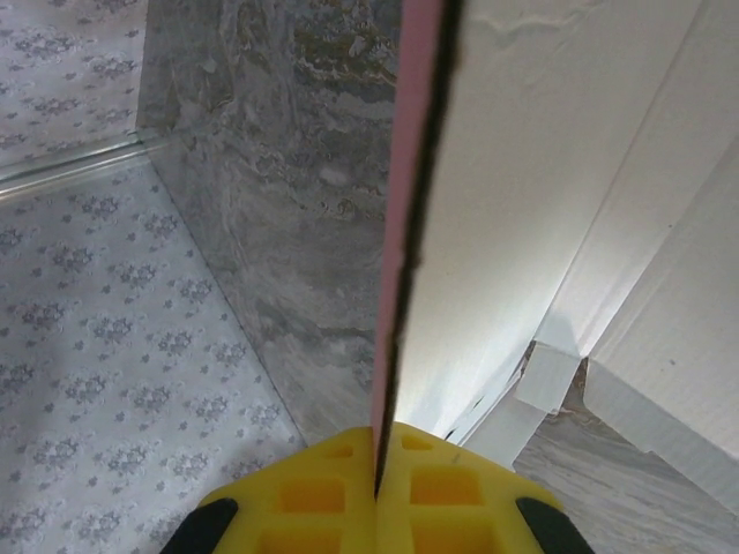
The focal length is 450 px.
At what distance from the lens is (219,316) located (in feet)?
2.400

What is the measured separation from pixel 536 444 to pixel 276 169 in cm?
29.5

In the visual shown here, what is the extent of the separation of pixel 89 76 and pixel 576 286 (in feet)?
1.851

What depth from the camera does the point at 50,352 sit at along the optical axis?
0.612 m

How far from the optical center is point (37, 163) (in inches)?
24.29

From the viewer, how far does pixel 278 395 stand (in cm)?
75.6

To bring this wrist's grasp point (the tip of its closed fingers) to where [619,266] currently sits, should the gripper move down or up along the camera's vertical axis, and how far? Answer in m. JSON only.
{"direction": "up", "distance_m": 0.040}

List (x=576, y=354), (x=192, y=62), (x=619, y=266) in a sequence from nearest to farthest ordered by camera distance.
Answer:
(x=619, y=266) < (x=576, y=354) < (x=192, y=62)

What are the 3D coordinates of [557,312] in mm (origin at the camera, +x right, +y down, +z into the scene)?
(89, 17, 214)

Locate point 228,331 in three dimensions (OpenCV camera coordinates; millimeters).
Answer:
(-233, 88, 734)

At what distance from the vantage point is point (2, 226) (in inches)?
24.02

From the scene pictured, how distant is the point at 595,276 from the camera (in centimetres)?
19.5

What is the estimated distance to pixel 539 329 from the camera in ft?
0.734

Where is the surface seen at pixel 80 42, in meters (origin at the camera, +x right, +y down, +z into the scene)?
(-0.292, -0.237, 0.448)

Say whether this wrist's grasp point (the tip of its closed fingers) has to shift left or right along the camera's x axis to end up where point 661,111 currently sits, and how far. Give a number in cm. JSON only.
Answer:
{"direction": "right", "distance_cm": 9.8}

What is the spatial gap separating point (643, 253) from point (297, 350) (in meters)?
0.445

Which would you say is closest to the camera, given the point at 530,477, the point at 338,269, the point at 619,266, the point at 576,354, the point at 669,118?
the point at 669,118

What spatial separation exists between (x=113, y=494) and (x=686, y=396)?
697mm

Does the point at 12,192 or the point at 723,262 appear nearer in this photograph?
the point at 723,262

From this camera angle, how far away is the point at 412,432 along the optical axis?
0.087 m

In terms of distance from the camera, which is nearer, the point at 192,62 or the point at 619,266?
the point at 619,266

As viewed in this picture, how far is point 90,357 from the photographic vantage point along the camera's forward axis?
0.634 metres

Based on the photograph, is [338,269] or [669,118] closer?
[669,118]

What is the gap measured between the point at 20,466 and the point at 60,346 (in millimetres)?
156

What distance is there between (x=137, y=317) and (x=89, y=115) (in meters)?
0.287

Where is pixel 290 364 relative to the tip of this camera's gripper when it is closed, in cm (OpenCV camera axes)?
(-11.0, 8.1, 51.4)

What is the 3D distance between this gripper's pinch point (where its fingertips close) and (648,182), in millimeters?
143
